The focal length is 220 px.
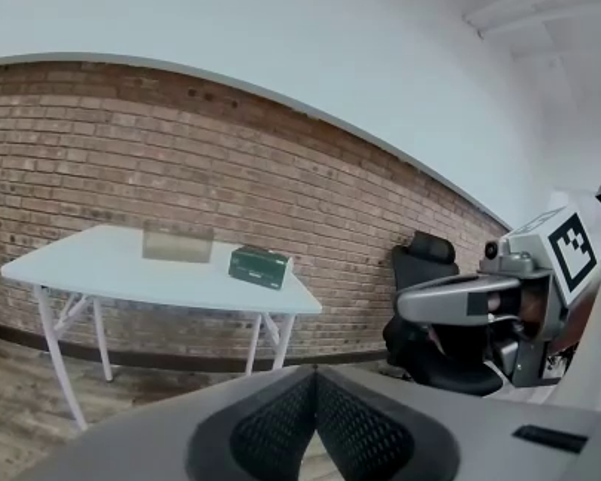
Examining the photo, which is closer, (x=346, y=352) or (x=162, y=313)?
(x=162, y=313)

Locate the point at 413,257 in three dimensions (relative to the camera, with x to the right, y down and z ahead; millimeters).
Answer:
(711, 102, 1309)

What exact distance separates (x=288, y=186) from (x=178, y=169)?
19.70 inches

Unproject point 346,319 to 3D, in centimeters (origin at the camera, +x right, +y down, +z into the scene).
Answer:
(29.9, 52.0, 138.6)

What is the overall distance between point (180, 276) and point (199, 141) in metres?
0.644

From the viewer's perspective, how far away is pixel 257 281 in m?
0.604

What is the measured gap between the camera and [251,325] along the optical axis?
3.785 ft

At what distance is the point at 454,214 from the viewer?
5.132ft

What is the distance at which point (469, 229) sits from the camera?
168.5cm

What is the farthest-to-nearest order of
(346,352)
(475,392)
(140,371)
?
(346,352) > (140,371) > (475,392)

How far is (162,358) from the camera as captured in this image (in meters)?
1.000

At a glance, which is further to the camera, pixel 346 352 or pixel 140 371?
pixel 346 352

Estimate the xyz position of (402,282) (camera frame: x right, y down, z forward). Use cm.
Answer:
(60.6, 24.7, 122.9)

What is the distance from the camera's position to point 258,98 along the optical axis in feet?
3.089

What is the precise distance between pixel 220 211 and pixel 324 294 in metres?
0.732

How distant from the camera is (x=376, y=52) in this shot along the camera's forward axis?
3.110 ft

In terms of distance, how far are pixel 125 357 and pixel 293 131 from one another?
1.425 m

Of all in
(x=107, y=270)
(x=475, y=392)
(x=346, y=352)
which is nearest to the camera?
(x=107, y=270)

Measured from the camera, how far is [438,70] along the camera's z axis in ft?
3.593

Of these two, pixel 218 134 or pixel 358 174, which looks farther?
pixel 358 174

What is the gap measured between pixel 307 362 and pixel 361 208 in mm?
1040

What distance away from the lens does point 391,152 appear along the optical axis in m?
1.160

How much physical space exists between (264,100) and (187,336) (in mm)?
1217
